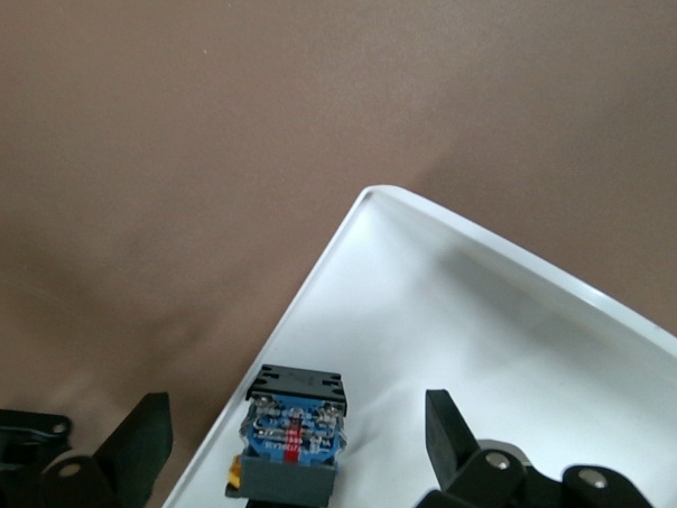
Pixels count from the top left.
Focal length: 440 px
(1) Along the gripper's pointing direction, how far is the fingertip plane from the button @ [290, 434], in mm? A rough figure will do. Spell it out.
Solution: nine millimetres
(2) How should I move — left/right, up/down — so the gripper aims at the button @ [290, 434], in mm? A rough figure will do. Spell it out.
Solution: left: four millimetres, down: twenty millimetres
